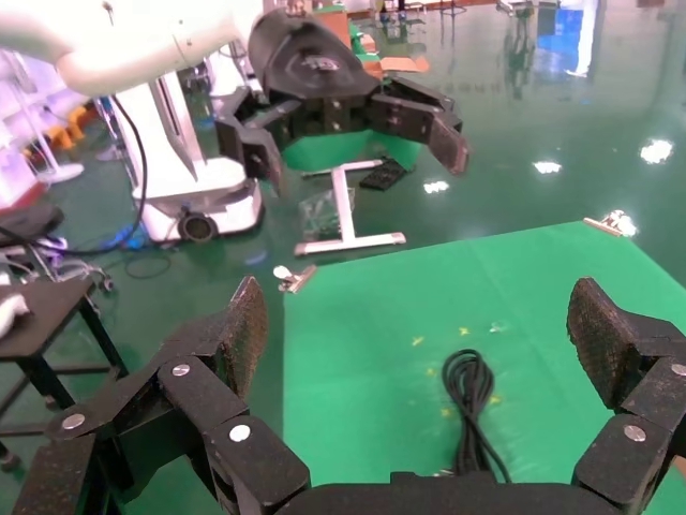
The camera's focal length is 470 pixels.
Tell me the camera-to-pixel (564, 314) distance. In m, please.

It's 0.64m away.

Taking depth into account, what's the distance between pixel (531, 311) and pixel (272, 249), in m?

That's roughly 1.57m.

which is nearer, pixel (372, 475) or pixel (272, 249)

Looks like pixel (372, 475).

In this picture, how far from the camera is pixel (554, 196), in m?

1.66m or so.

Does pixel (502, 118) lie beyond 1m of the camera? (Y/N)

Y.

